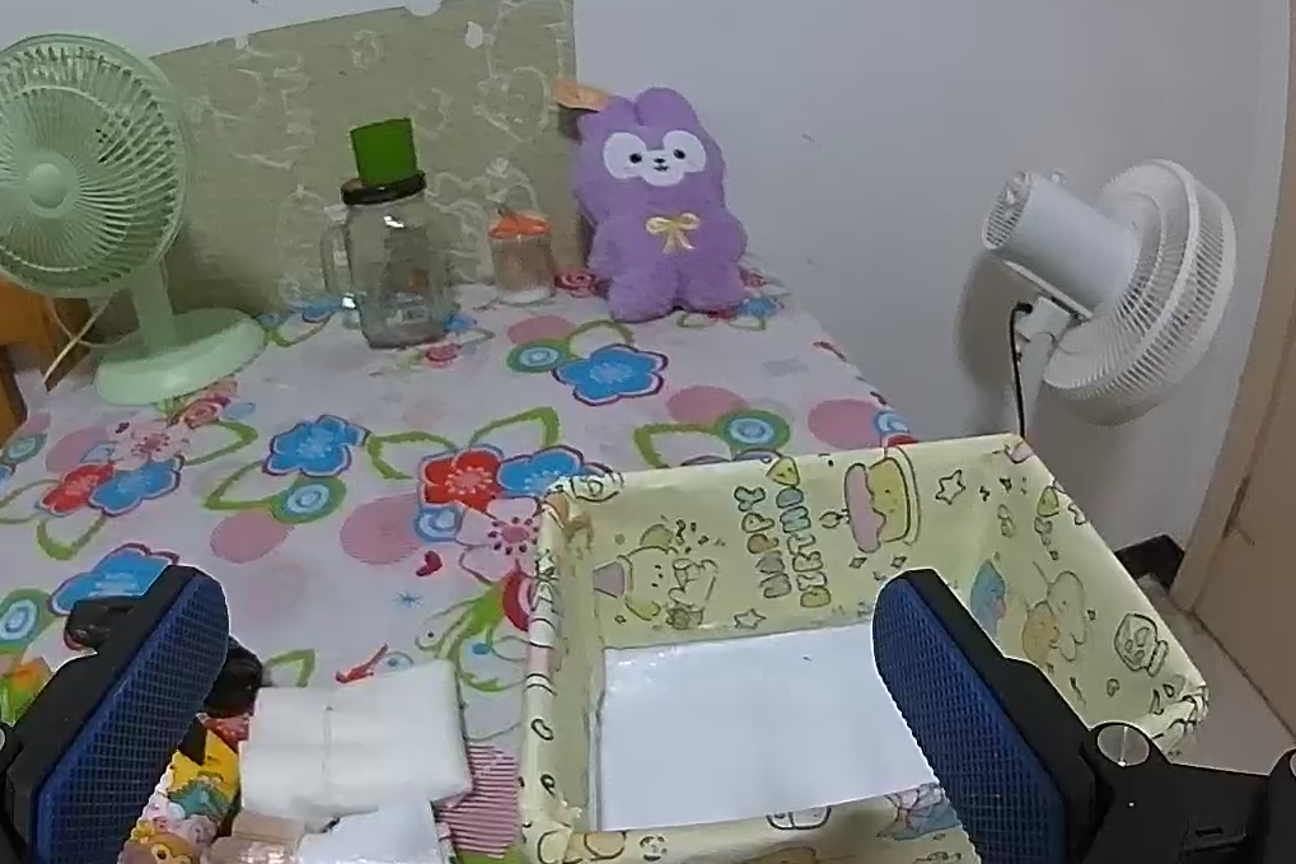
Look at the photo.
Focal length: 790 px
Query: Suppose a hand passes sideways just in front of the lens, blocking the purple plush bunny located at (650, 171) later than the green desk fan located at (62, 136). From which side, right or left, did it enter?
Result: left
Query: Viewing this image upside down (turned, not mirrored), which side of the green desk fan located at (62, 136) is the purple plush bunny located at (650, 171) on, right or left?
Result: left
